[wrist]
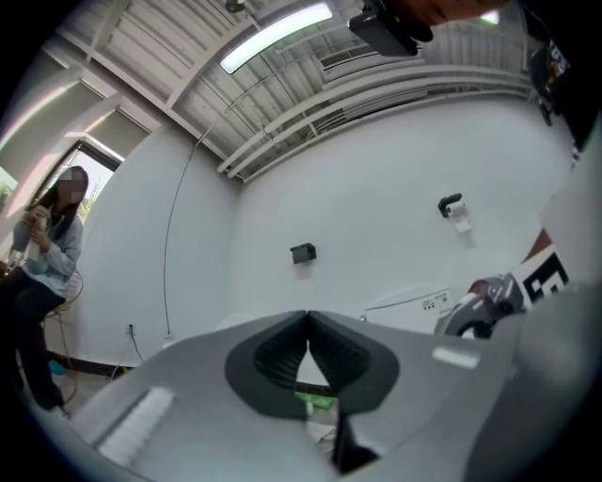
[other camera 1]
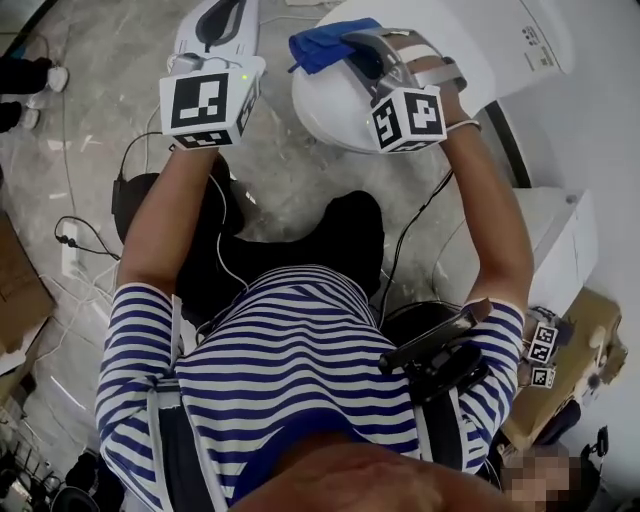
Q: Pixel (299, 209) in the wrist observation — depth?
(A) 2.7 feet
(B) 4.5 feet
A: B
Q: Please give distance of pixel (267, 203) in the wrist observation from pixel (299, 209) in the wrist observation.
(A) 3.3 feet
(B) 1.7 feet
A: B
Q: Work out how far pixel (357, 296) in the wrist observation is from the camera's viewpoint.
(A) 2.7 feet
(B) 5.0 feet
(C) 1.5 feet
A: A
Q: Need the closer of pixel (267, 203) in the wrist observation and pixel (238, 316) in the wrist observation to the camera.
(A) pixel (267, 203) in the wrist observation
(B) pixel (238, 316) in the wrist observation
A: B
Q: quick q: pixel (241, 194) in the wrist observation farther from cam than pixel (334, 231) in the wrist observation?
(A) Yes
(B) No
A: A
